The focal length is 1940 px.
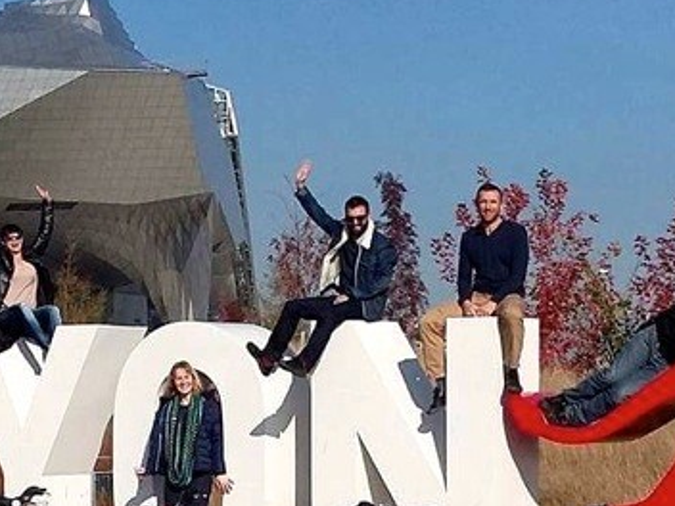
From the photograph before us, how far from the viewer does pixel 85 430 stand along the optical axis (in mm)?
14354

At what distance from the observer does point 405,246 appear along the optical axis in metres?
40.0

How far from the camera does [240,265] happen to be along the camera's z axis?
7759 cm

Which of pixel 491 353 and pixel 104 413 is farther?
pixel 104 413

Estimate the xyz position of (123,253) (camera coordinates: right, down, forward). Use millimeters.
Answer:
(-7059, 44, 64146)

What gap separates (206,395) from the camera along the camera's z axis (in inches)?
518

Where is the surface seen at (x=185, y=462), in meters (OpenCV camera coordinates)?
(-1.02, 1.41, 12.97)

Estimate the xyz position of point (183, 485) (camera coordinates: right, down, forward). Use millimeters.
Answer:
(-1038, 1564, 12968)

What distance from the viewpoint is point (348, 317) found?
12888 mm

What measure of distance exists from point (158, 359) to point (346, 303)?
169 cm

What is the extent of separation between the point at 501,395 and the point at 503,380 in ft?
0.33

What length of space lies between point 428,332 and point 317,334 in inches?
28.9

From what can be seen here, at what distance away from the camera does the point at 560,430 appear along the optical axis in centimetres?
1178

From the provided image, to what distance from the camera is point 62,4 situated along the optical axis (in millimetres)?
72990

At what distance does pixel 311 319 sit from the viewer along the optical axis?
12.9 meters

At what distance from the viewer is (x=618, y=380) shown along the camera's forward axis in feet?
39.1

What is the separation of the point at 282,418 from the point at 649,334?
262 cm

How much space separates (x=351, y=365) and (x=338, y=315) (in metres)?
0.35

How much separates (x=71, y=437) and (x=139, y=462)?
0.92m
